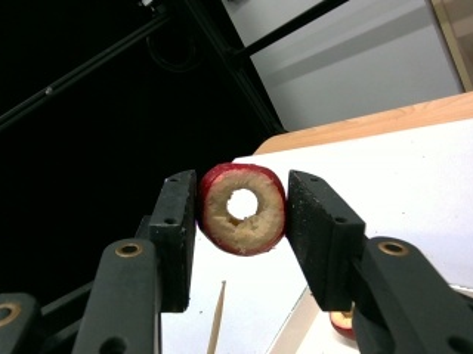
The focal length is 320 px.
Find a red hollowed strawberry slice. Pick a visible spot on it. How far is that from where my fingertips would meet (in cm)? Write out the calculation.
Where the fingertips would meet: at (240, 195), depth ≈ 11.2 cm
Red hollowed strawberry slice: at (247, 236), depth ≈ 8.2 cm
Ahead = object depth − fingertip depth = 8.2 − 11.2 = -3.0 cm
Right of the fingertips ≈ -0.1 cm
Down from the fingertips ≈ 0.9 cm
Distance = √(ahead² + right² + down²) = √((-3.0)² + (-0.1)² + 0.9²) = 3.1 cm
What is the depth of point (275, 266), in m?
0.323
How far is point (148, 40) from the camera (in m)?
1.226
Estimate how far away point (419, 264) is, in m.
0.062
